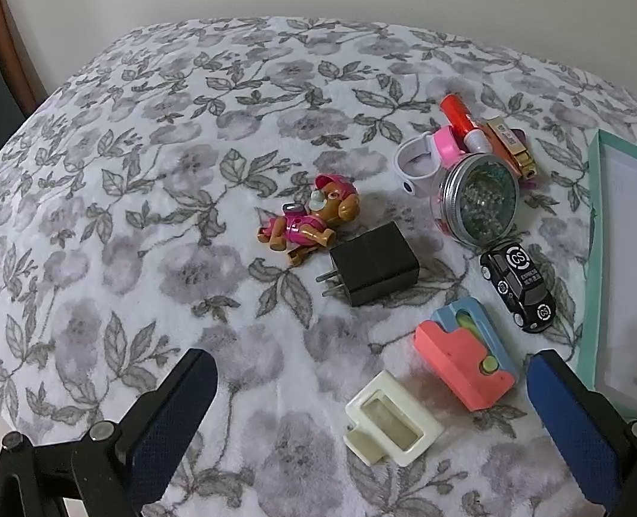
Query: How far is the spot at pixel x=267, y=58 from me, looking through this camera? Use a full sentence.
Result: The estimated depth of the spot at pixel x=267, y=58 from the camera is 17.6 inches.
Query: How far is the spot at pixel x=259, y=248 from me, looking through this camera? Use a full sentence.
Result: The estimated depth of the spot at pixel x=259, y=248 from the camera is 11.1 inches.
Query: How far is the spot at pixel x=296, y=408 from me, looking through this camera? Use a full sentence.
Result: The estimated depth of the spot at pixel x=296, y=408 from the camera is 8.5 inches.
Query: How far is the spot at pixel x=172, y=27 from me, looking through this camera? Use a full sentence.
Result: The estimated depth of the spot at pixel x=172, y=27 from the camera is 22.9 inches.
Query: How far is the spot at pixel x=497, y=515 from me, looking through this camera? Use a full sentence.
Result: The estimated depth of the spot at pixel x=497, y=515 from the camera is 6.4 inches.
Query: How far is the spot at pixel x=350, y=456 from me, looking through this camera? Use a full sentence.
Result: The estimated depth of the spot at pixel x=350, y=456 from the camera is 7.7 inches.
